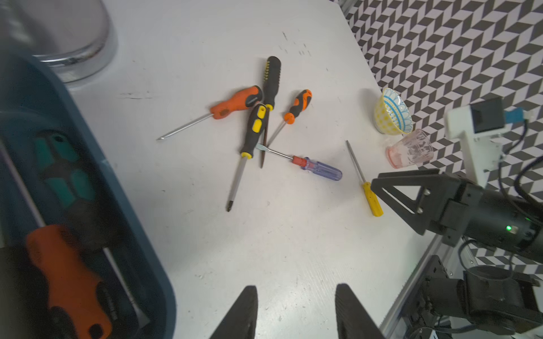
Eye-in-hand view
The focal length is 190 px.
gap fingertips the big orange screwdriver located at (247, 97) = 0.253 m
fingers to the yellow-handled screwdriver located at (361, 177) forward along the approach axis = 0.300 m
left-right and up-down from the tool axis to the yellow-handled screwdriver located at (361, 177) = right 0.159 m / down 0.088 m
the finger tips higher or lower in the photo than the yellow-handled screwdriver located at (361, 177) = lower
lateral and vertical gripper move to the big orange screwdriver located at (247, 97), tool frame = left 0.056 m / up 0.065 m
